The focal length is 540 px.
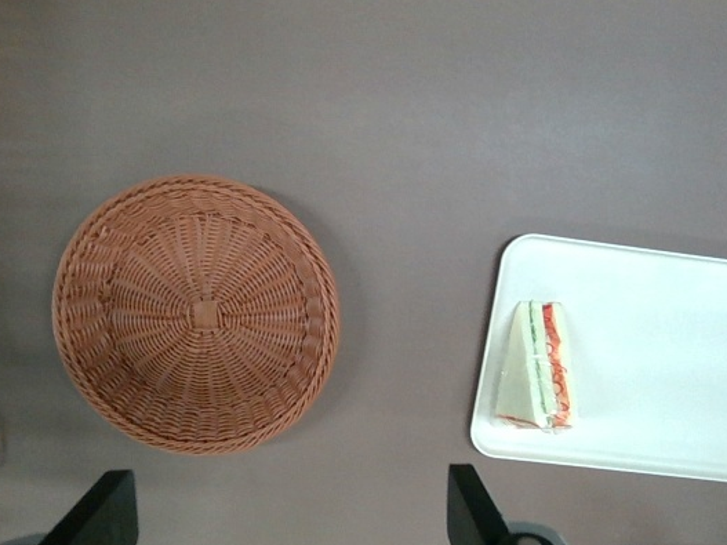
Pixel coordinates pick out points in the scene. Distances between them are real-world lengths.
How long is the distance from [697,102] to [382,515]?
586 millimetres

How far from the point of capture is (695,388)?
624 mm

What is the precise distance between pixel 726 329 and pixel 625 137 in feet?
0.832

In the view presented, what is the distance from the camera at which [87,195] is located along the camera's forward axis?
0.577 meters

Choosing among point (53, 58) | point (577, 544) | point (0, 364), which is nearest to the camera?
point (53, 58)

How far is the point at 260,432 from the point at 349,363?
12.5 centimetres

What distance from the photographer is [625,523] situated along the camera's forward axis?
0.651 m

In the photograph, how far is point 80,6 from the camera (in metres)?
0.549

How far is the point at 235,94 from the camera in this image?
0.565 metres

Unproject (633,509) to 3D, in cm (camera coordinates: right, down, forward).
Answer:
(33.5, 29.4, 64.8)

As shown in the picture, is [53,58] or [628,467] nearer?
[53,58]

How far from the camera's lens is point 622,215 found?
593 millimetres

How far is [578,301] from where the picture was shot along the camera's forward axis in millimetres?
604

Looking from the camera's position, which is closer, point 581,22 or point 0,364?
point 581,22

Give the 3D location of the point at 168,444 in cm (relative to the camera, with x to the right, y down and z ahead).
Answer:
(-20.7, 18.3, 55.8)

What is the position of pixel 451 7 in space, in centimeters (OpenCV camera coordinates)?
(9.0, -27.0, 55.8)

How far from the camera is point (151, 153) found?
0.572m

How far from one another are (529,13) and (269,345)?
44.3 centimetres

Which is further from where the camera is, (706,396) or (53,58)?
(706,396)

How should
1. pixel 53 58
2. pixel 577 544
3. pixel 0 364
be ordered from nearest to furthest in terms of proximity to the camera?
pixel 53 58 < pixel 0 364 < pixel 577 544

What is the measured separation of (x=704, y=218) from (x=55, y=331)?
2.311 ft

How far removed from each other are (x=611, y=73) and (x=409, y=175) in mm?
237

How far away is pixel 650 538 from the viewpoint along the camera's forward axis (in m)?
0.654
